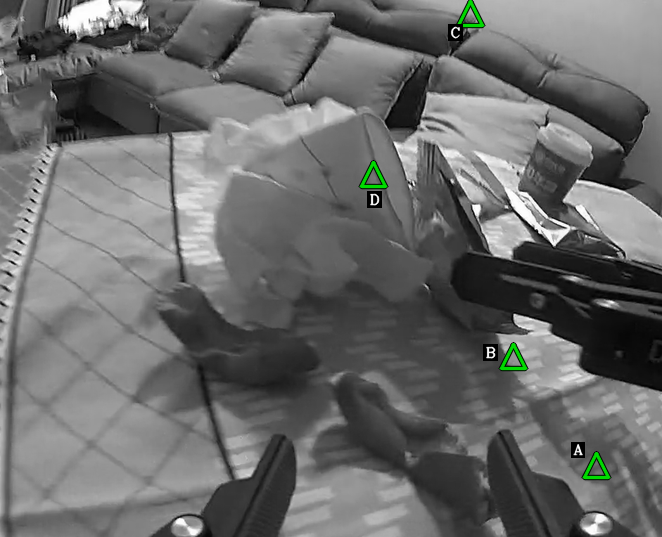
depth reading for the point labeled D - 17.2 centimeters
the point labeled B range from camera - 20.2 centimeters
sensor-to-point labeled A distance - 15.4 centimeters
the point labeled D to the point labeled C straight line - 179.8 centimeters
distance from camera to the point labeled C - 152.8 centimeters
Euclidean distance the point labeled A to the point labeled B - 7.0 centimeters
